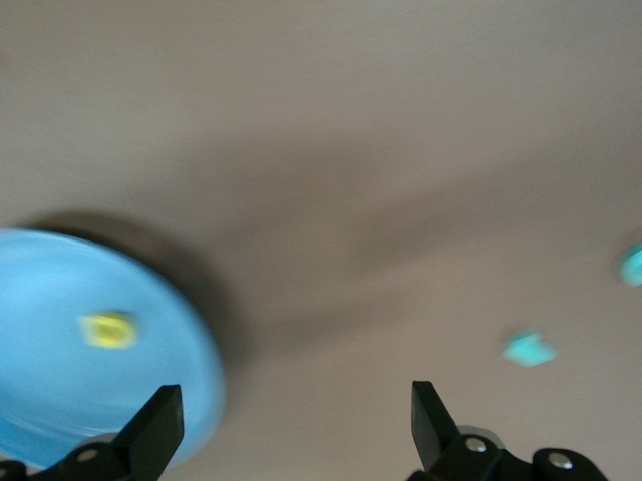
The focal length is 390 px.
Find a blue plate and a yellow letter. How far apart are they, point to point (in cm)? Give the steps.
Blue plate: at (50, 391), depth ≈ 28.7 cm
Yellow letter: at (108, 329), depth ≈ 25.9 cm
Difference across the image ≈ 7.9 cm
Depth difference = 28.7 - 25.9 = 2.8 cm
Total distance = √(difference across the image² + depth difference²) = √(7.9² + 2.8²) = 8.4 cm
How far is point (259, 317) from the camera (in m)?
0.265
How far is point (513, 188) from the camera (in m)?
0.226
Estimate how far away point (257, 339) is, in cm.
27.2
